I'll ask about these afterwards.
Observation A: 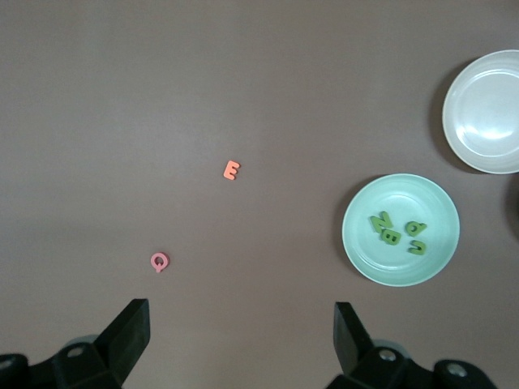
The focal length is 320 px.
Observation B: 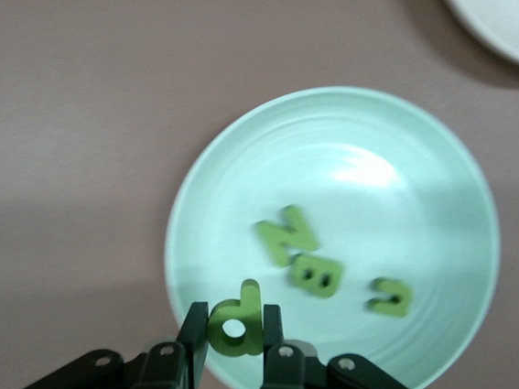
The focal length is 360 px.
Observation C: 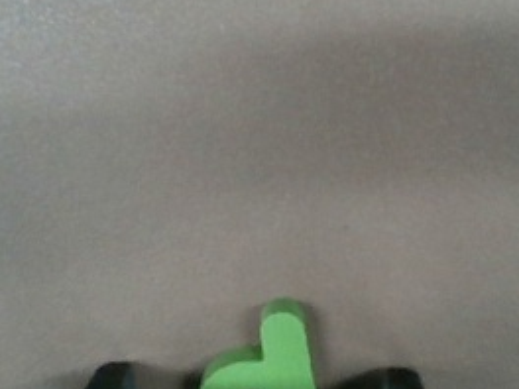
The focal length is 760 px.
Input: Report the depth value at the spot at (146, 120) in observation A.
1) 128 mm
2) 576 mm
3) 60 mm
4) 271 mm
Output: 2
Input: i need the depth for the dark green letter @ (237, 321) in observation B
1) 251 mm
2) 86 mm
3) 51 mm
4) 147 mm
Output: 4
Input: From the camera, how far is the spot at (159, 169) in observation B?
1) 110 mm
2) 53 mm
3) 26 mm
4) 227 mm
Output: 4
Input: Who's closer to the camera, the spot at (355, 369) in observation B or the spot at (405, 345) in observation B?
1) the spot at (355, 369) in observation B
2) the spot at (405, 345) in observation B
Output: 1
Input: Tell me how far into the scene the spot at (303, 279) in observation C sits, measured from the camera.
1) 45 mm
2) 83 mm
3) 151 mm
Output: 3
